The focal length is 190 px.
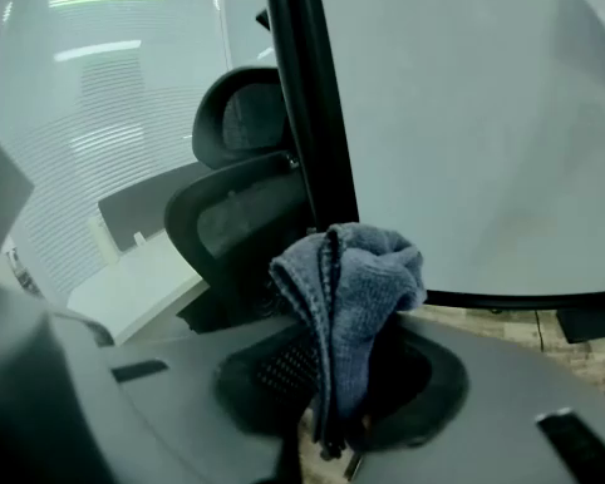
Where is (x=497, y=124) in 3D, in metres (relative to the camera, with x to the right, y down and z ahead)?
(0.124, -0.075, 0.068)

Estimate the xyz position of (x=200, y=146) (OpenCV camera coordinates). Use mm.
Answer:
(-161, -139, 260)

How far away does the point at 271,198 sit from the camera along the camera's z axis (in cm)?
35.7

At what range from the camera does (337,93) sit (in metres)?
0.099

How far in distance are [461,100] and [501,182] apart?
6.1cm

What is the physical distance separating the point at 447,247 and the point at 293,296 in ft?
0.399

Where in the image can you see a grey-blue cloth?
(348, 280)

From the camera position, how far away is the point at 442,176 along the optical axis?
0.315ft

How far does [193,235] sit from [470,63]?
347mm

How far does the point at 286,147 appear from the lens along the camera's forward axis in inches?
13.67

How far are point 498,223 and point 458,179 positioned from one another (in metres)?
0.044

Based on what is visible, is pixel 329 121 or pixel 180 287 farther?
pixel 180 287

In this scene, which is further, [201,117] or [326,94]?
[201,117]

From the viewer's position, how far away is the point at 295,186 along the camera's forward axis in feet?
1.257

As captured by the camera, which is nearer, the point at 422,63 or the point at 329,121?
the point at 422,63

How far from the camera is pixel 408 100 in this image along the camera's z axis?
8.4 centimetres

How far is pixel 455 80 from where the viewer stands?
0.061 meters

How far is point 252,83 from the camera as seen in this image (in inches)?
9.05
